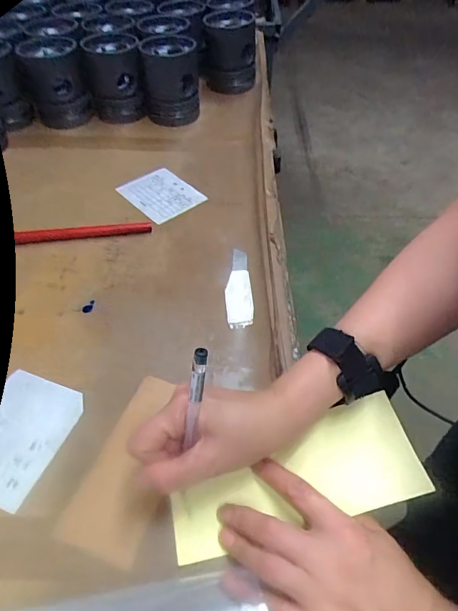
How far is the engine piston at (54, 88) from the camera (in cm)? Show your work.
Endpoints: (43, 36), (66, 129)
Actual size ~ 16.3 cm
Apparent size = sqrt((66 - 43)**2 + (129 - 36)**2) = 96 px
Focal length ~ 410 px
Distance = focal length * actual size / apparent size = 410 * 16.3 / 96 = 69.6 cm
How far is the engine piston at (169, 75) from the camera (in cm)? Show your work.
Endpoints: (167, 35), (176, 126)
Actual size ~ 16.2 cm
Apparent size = sqrt((176 - 167)**2 + (126 - 35)**2) = 91 px
Distance = focal length * actual size / apparent size = 410 * 16.2 / 91 = 73.0 cm
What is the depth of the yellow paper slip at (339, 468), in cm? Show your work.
Endpoints: (171, 517), (409, 439)
Actual size ~ 19.3 cm
Apparent size = sqrt((409 - 171)**2 + (517 - 439)**2) = 250 px
Distance = focal length * actual size / apparent size = 410 * 19.3 / 250 = 31.7 cm
